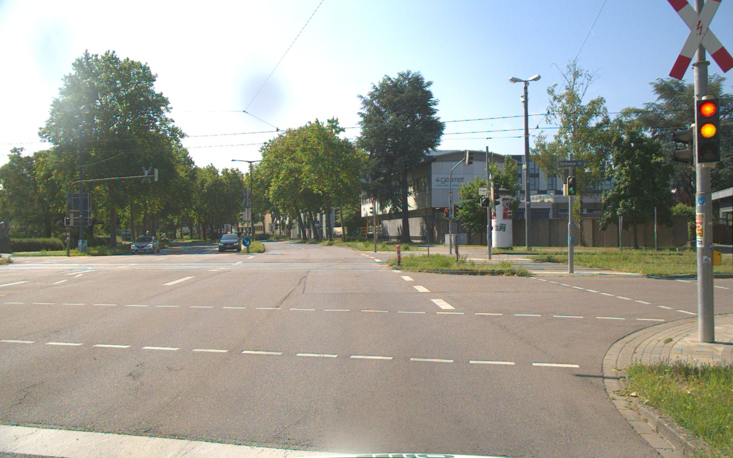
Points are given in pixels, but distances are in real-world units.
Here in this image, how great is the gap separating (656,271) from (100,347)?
16476 mm

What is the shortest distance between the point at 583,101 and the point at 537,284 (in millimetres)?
35049

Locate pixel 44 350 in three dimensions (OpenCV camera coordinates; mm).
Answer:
(-4109, 1500, 7720)

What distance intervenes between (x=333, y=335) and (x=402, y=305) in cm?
378

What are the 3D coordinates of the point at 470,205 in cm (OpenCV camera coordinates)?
(905, -173, 5705)

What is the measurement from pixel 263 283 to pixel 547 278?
26.7 ft

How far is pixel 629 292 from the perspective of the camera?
14.4 meters

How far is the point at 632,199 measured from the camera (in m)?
42.3

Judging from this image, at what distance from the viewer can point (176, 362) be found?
702 cm

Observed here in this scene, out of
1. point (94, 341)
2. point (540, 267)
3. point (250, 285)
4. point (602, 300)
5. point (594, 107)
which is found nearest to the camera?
point (94, 341)

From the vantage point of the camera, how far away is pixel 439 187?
219 ft

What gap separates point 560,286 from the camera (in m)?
15.6

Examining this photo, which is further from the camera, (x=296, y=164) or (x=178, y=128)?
(x=296, y=164)

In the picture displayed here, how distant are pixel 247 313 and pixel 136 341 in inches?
110

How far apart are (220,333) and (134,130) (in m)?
55.7

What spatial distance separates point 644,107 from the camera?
69.8 meters

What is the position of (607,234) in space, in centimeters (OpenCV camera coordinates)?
(1886, 73, 4940)

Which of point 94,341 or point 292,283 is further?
point 292,283

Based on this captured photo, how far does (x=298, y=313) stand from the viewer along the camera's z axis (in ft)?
37.0

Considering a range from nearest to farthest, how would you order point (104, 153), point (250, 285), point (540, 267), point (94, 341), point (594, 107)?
point (94, 341)
point (250, 285)
point (540, 267)
point (594, 107)
point (104, 153)

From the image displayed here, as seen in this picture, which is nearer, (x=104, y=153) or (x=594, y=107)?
(x=594, y=107)

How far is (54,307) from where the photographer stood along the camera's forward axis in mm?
12286

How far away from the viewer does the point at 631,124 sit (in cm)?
4587
